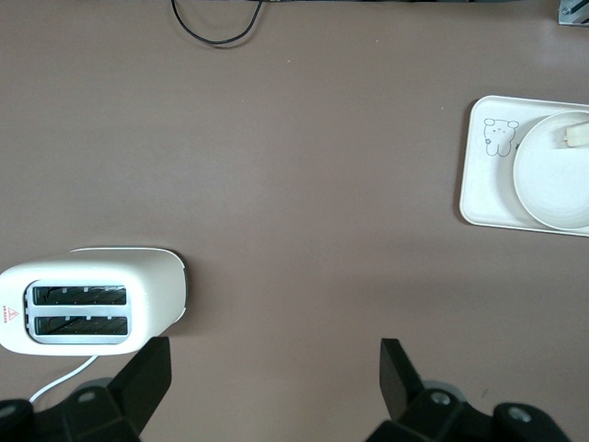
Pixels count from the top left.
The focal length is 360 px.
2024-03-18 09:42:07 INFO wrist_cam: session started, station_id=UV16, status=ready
**How far away does pixel (251, 290) sit from the point where this was shot (centimetres)? No need to be exact. Digits only.**
64

**When you look at this picture and think about how far things are from the camera, which would you say is nearer, pixel (500, 252) or pixel (109, 324)?**
pixel (109, 324)

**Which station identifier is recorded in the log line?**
The recorded station identifier is UV16.

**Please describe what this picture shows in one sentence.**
The picture shows a brownish-grey surface with a white two-slot toaster on the left, a white tray holding a round white plate on the right, and black gripper parts along the bottom edge.

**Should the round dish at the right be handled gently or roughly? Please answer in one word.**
Gently

**I'd like to know the distance between the plate at (552, 180) and the tray at (483, 190). Measure in centimetres. No need to be exact. Digits only.**
12

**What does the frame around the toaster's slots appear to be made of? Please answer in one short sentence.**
It appears to be made of metal.

